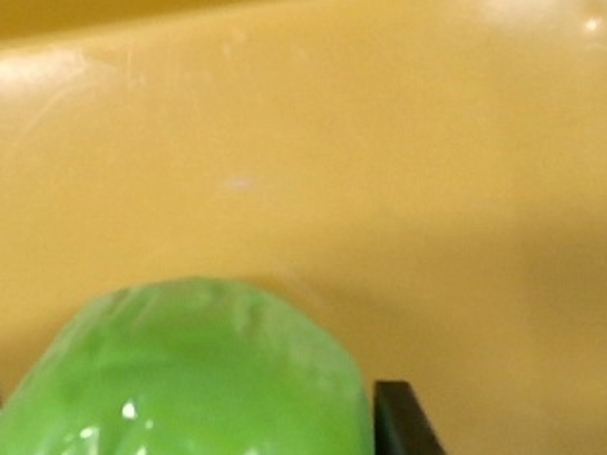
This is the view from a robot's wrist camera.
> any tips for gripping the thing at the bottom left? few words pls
Grip gently, surface looks slick.
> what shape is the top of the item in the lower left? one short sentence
It's rounded, like a dome.
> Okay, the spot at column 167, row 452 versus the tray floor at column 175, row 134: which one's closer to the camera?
The spot at column 167, row 452 is in front.
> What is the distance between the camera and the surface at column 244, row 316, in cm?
The depth is 12.7 cm.
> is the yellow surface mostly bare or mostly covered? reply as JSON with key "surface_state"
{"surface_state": "mostly bare"}
